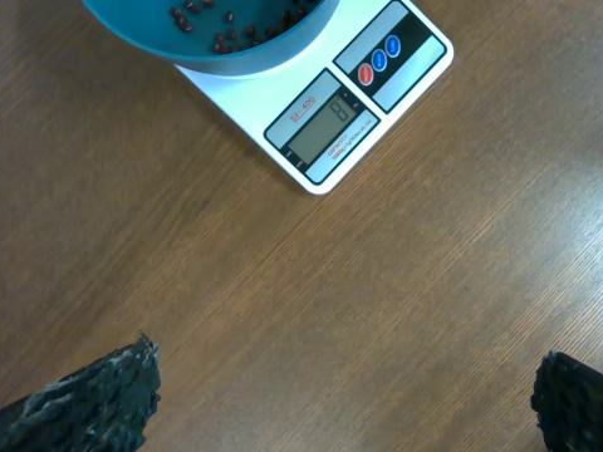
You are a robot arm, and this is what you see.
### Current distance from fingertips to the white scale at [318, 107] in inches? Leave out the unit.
9.2

